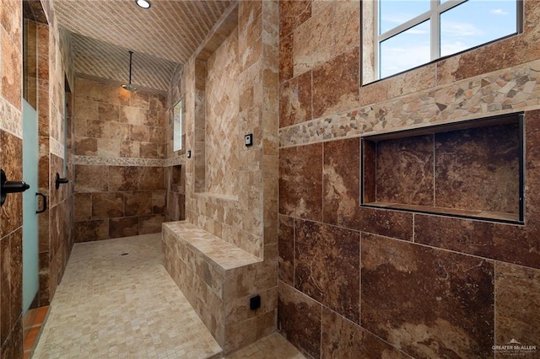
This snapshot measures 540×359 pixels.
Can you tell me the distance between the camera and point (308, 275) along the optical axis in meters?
1.68

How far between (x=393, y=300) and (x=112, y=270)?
3.34m

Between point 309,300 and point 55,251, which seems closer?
point 309,300

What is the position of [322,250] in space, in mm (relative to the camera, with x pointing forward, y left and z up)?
(1566, -359, -486)

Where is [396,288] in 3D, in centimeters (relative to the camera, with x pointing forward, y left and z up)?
(119, -65, -57)

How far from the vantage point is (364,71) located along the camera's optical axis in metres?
1.36

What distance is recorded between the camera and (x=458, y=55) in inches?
38.9

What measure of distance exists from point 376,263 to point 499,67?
3.34ft

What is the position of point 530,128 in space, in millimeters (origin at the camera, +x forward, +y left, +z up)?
(821, -930, 182)

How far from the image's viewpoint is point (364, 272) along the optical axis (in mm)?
1321

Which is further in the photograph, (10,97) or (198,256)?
(198,256)

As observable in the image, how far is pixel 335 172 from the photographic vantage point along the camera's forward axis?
148 cm

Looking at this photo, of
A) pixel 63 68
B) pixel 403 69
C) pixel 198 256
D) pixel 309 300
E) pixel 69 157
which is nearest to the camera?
pixel 403 69

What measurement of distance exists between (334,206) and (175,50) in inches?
121

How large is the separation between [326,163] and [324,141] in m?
0.14

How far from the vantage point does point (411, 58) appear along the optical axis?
1.23 m

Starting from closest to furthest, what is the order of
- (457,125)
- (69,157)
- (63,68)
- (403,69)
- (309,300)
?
1. (457,125)
2. (403,69)
3. (309,300)
4. (63,68)
5. (69,157)

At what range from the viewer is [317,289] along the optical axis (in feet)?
5.25

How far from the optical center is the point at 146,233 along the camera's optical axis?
491 cm

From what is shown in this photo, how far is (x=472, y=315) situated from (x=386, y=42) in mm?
1449

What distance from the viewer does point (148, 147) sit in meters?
4.96

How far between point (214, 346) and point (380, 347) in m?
1.16

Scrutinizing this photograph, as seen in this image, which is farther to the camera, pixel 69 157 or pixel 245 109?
pixel 69 157
